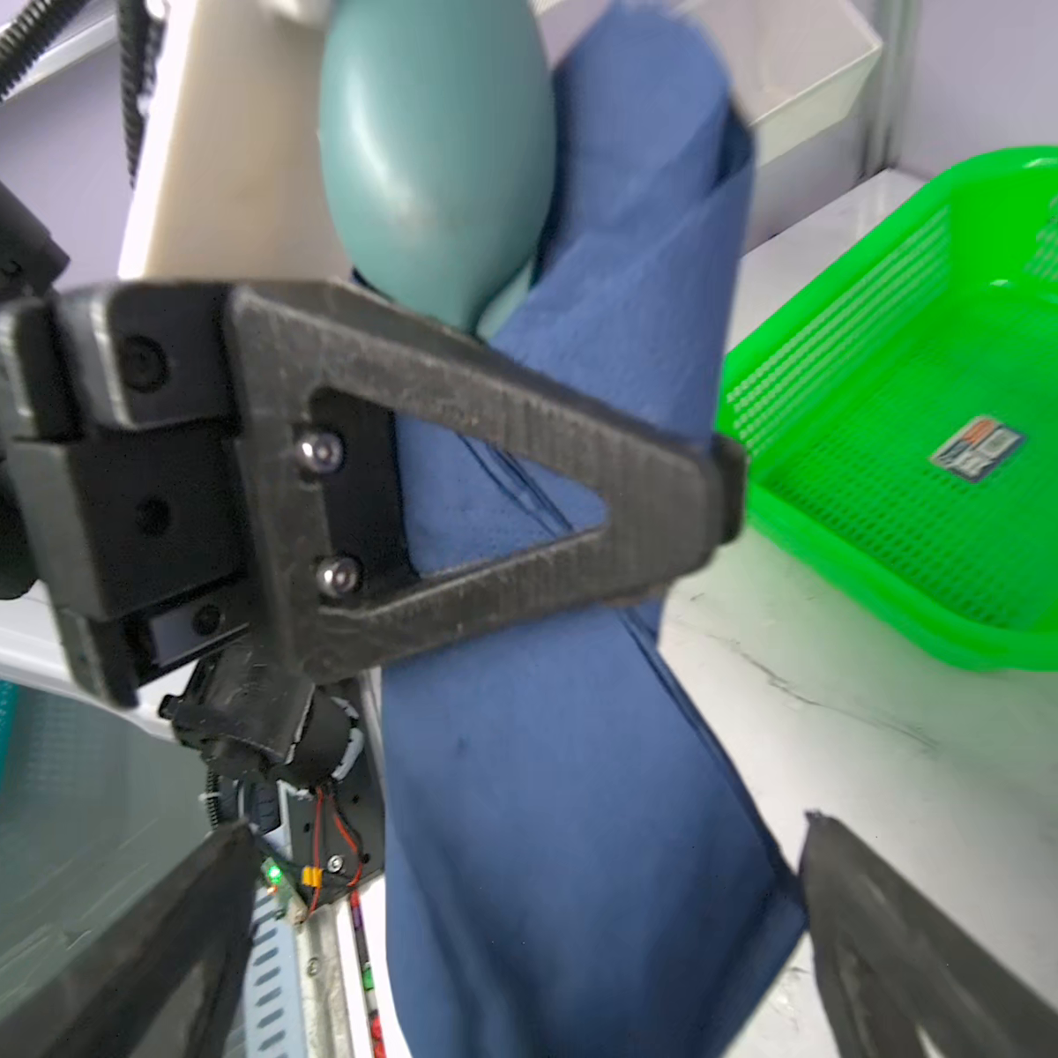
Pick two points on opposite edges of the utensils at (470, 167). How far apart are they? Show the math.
Real span: about 3.7 cm
Edges: (322, 167), (555, 167)
Span in the image = 555 - 322 = 233 px
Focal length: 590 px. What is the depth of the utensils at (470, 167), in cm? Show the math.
Depth = focal length * real span / span in the image = 590 * 3.7 / 233 = 9.4 cm
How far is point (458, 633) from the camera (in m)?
0.098
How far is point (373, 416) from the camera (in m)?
0.104
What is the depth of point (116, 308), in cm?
8.4
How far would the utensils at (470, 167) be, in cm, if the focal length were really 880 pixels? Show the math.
Depth = focal length * real span / span in the image = 880 * 3.7 / 233 = 14.0 cm
